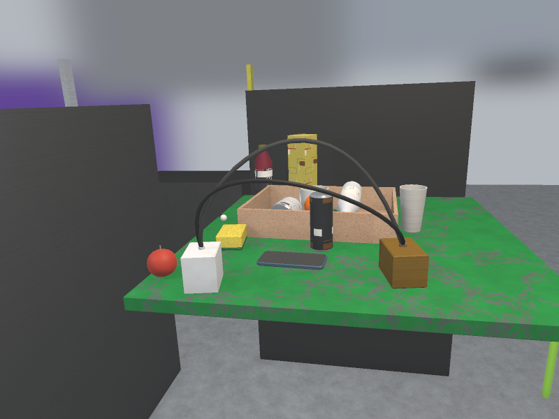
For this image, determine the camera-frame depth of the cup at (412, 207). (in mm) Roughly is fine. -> 1012
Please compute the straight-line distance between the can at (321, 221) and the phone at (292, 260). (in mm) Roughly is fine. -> 112
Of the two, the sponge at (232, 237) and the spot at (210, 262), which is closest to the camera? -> spot at (210, 262)
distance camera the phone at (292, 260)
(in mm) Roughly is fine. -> 865
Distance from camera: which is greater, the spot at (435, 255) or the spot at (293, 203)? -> spot at (293, 203)
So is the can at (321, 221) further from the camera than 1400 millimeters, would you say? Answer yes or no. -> no
